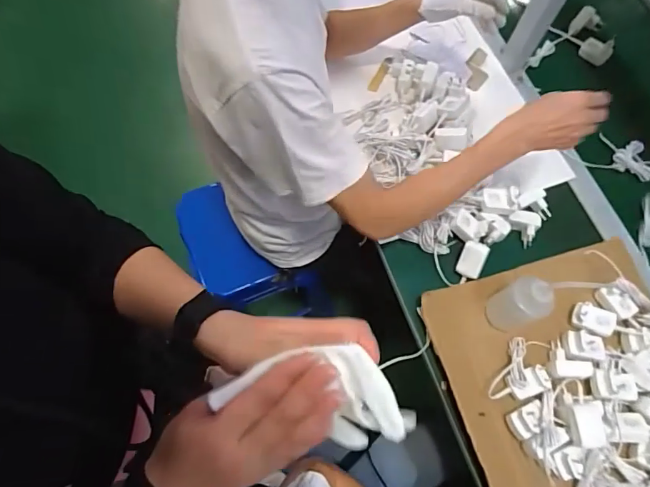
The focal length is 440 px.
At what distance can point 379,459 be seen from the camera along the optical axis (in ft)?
2.630

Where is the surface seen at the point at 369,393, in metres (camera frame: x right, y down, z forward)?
(0.030, 0.102, 0.301)

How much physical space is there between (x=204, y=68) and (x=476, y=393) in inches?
24.53

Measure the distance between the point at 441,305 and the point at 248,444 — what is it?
0.490 metres

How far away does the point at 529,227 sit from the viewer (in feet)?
2.545

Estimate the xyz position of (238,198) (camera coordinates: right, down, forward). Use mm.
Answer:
(-153, -80, 786)

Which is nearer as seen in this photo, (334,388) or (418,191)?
(334,388)

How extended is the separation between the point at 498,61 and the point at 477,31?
0.078 m

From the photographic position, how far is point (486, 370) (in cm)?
73.4

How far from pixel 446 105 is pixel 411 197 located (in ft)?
0.954

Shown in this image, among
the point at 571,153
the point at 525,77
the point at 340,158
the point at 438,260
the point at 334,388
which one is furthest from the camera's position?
the point at 525,77

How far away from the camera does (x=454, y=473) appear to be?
94.1 centimetres

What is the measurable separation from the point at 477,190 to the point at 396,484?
53.7 cm

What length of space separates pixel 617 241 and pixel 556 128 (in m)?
0.329

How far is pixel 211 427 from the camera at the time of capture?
30.7 centimetres

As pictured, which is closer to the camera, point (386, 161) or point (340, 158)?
point (340, 158)

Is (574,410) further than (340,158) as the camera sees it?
Yes

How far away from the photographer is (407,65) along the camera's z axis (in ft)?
2.836

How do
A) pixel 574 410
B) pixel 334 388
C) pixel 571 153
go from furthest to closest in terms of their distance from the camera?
1. pixel 571 153
2. pixel 574 410
3. pixel 334 388

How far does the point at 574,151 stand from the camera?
860 mm

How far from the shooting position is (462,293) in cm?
74.3

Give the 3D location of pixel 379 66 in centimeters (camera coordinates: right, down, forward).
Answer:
(11.3, -36.5, 91.9)

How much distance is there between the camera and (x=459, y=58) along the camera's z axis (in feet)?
3.133
